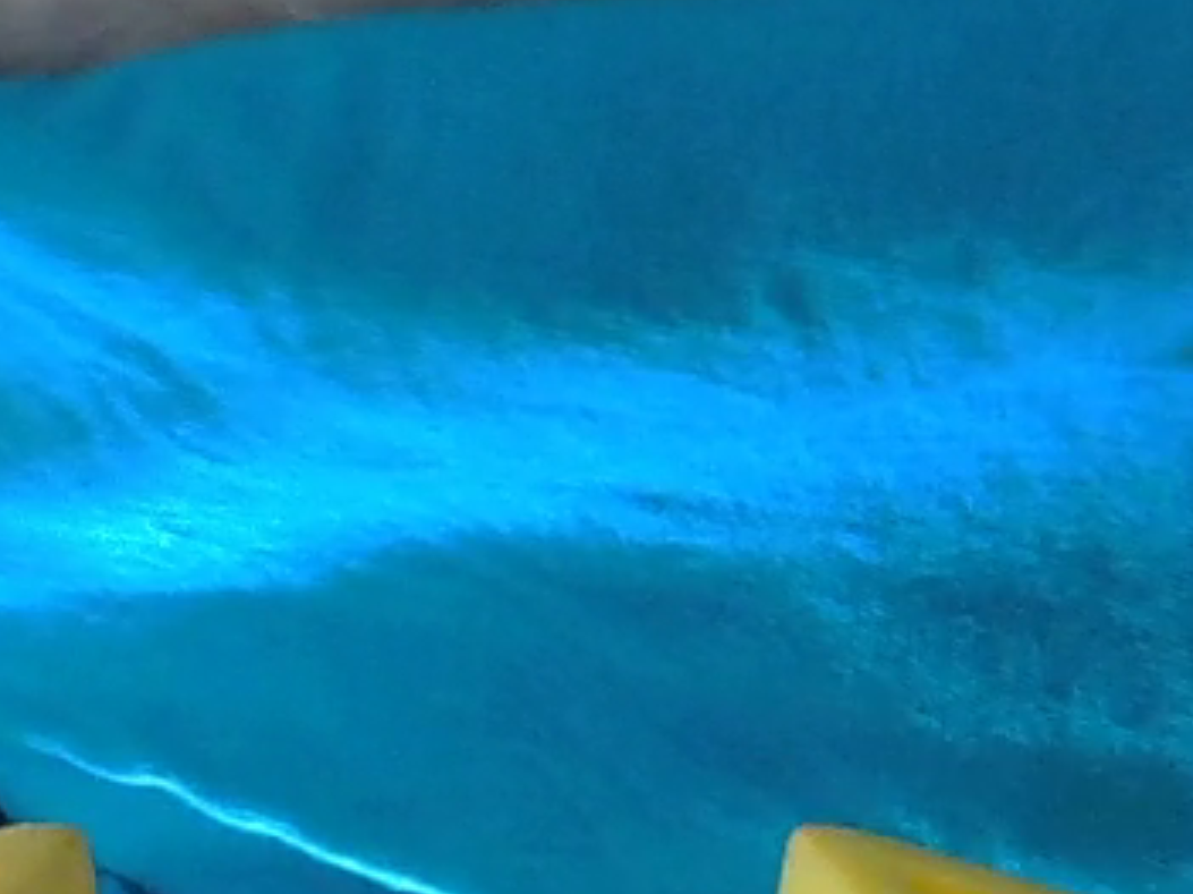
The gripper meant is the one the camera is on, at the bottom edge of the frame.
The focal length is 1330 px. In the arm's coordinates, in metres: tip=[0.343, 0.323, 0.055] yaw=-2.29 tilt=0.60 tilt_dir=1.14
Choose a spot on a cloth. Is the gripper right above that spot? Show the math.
Cloth: at (433, 477)
Spot straight below the gripper: (662, 592)
Error right in the picture ≈ -0.022 m
Error up in the picture ≈ 0.006 m
Picture right, in the arm's axes = (cos(yaw), sin(yaw)) = (cos(-2.29), sin(-2.29)) = (-0.659, -0.752)
Picture up, in the arm's axes = (-sin(yaw), cos(yaw)) = (0.752, -0.659)
Move = error right × picture right + error up × picture up = -0.022 × (-0.659, -0.752) + 0.006 × (0.752, -0.659) = (0.019, 0.013) m
Target = tip + move = (0.343, 0.323) + (0.019, 0.013) = (0.362, 0.336) m
Length of the move = √(0.019² + 0.013²) = 0.023 m
Lined up (within 0.02 m)? 0.023 ≥ 0.02, so no
